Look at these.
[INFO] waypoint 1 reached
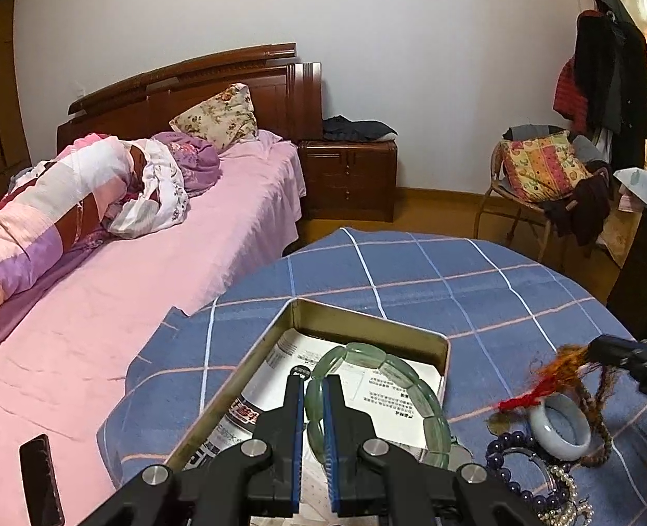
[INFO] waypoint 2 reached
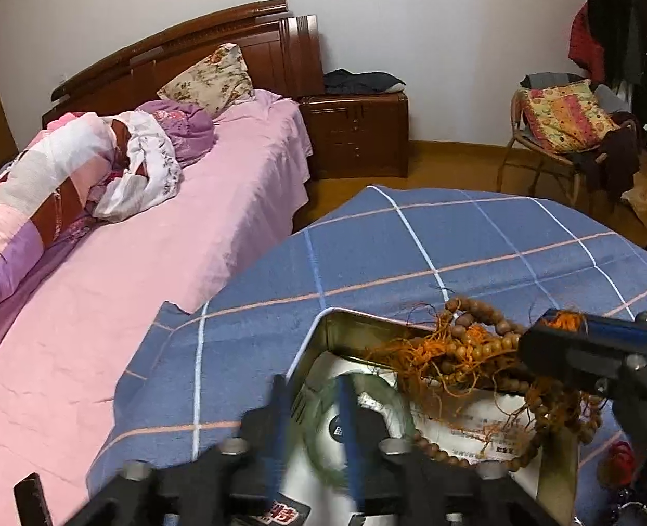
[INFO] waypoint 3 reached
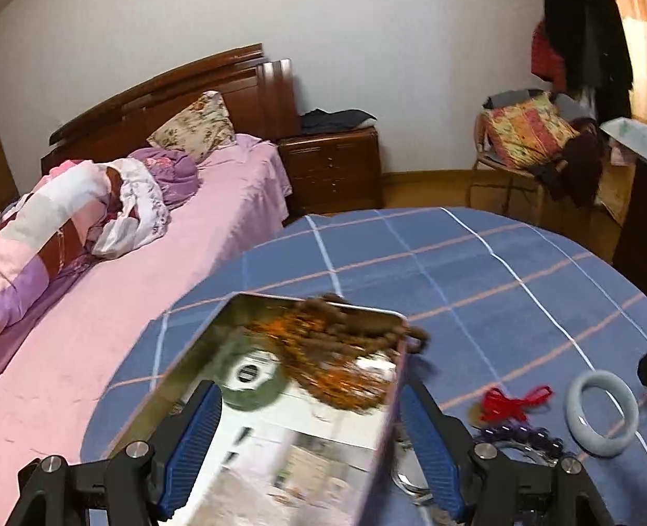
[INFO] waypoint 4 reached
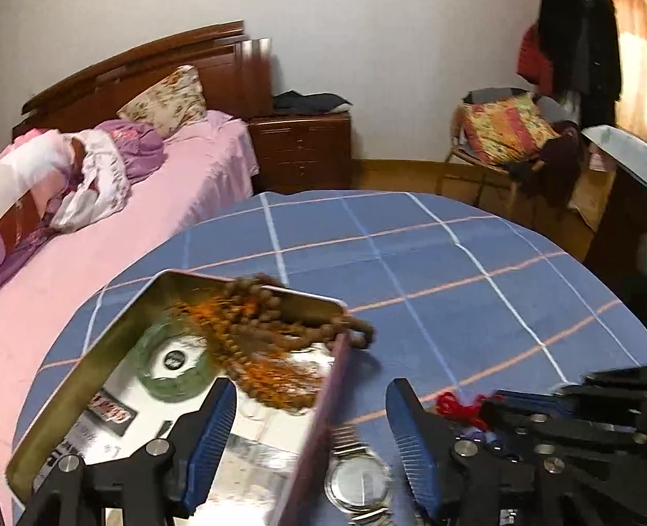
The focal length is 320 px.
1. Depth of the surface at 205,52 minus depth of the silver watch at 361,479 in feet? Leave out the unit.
4.3
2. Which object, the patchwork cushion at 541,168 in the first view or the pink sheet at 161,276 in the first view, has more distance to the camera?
patchwork cushion
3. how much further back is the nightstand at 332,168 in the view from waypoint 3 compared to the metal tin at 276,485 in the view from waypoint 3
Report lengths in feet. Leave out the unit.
5.1
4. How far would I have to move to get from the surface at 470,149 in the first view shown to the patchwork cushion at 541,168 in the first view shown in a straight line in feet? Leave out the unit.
2.7
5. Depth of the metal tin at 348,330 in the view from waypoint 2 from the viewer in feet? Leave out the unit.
0.6
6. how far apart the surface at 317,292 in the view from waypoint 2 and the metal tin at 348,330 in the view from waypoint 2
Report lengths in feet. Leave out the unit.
0.2
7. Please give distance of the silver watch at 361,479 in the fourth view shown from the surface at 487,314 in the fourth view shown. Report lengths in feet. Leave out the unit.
0.6
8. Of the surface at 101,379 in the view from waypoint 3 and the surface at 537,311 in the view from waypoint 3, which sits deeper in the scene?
surface at 101,379 in the view from waypoint 3
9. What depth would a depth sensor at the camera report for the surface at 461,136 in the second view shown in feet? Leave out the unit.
6.2
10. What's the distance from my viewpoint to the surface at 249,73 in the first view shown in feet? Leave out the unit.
5.3
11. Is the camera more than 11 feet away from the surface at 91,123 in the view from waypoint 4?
no
